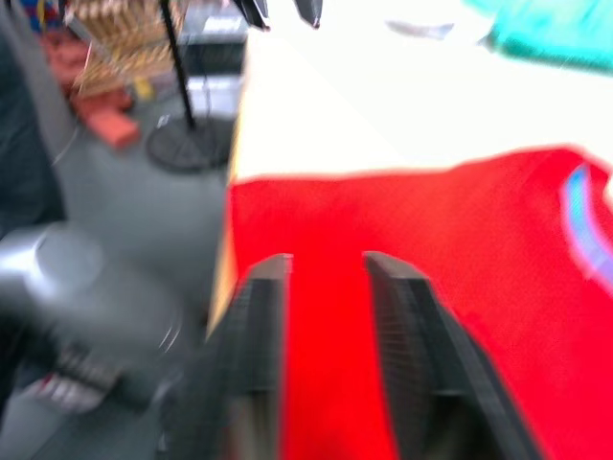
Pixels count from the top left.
### Need depth of the point at (490,239) from the camera. Tell me briefly.
That's 19.1 cm.

### Determine whether the point at (312,55) is located at a distance greater than 19 cm from the camera.
yes

### Between the point at (430,326) and the point at (77,290), which is further from where the shot was taken? Tell me briefly.
The point at (77,290) is more distant.

### What's the camera's distance to the point at (431,31)? Tell me briefly.
That's 39.0 cm.

### Is it the point at (459,181) or the point at (99,281) that's closer to the camera? Tell me briefly.
The point at (459,181) is nearer the lens.

